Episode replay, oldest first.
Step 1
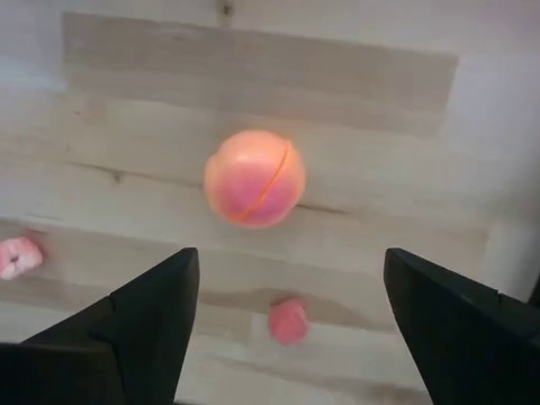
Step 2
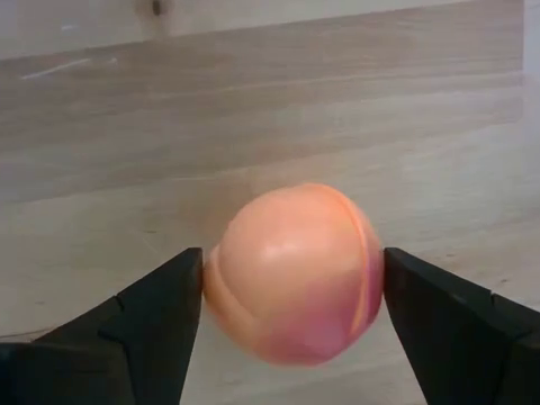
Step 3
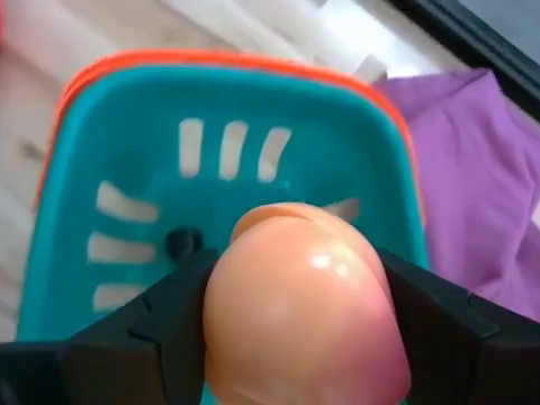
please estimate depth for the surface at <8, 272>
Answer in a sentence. The surface at <8, 272> sits about 8.5 in away.
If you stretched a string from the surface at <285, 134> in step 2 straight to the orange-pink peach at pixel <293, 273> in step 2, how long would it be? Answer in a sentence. The distance is about 2.0 in.
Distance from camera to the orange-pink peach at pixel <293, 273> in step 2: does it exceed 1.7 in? yes
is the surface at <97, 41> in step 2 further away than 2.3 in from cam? yes
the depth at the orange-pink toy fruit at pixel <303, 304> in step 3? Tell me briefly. Maybe 3.0 in.
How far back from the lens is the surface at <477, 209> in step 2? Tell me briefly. 5.5 in from the camera.
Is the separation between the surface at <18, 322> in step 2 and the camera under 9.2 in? yes
